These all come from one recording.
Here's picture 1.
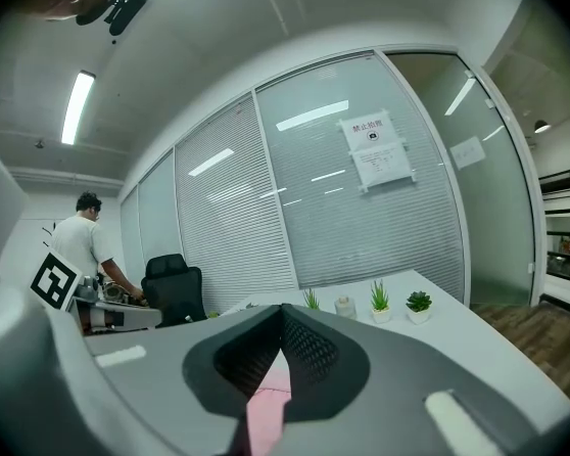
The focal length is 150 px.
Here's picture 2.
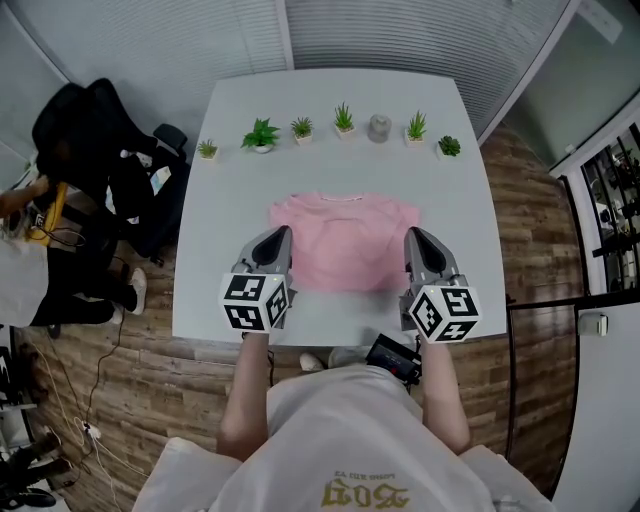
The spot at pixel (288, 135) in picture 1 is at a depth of 0.99 m.
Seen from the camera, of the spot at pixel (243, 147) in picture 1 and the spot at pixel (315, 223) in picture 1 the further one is the spot at pixel (243, 147) in picture 1.
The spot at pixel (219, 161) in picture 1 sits 1.20 m from the camera.
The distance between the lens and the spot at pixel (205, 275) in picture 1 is 1.26 m.
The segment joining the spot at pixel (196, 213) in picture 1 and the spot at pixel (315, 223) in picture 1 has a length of 1.06 m.
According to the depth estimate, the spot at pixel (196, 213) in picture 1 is 1.29 m from the camera.
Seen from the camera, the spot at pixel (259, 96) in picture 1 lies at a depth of 1.07 m.
